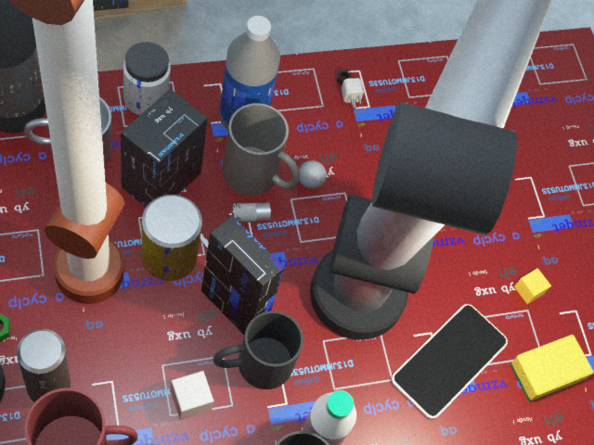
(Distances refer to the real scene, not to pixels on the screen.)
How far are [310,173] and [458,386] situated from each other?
1.137ft

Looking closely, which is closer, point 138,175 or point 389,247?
point 389,247

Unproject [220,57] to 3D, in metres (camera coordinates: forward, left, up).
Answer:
(2.517, 0.181, 0.391)

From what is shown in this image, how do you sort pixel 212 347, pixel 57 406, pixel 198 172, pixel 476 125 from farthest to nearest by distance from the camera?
pixel 198 172, pixel 212 347, pixel 57 406, pixel 476 125

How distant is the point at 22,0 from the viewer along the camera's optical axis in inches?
33.27

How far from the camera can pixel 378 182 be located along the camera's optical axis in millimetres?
958

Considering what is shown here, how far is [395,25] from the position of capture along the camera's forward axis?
2631 mm

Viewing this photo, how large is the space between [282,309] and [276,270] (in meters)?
0.180

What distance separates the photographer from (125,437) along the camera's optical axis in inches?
51.13

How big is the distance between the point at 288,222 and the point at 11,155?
38.7 cm

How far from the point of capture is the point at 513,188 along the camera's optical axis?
153.7 cm

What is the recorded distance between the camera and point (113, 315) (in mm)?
1366

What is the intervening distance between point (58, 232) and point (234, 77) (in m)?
0.333

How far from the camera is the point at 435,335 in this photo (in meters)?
1.407

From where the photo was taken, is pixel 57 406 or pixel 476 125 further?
pixel 57 406

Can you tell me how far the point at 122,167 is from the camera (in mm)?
1395

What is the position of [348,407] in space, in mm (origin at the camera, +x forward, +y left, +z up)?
(1207, -58, -210)
